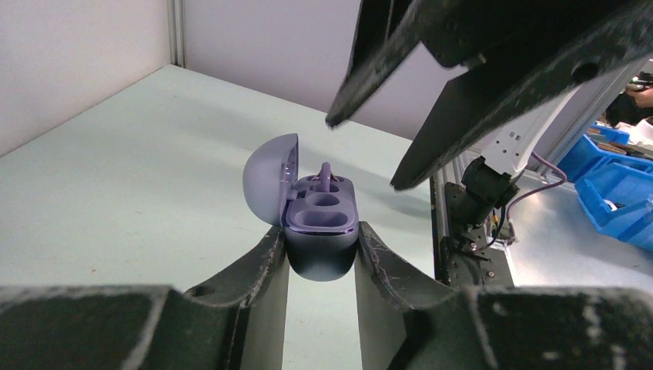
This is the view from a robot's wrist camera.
### What depth would a depth sensor at the camera report for point [482, 171]? Use mm.
That's 563 mm.

### How far is point [521, 213] from where the picture was taken? Use mm.
Point [521, 213] sits about 723 mm away.

### How far away from the viewer does point [362, 250] sit? Use mm.
That's 116 mm.

### I want the one farther from the camera, point [412, 257] or point [224, 255].
I think point [412, 257].

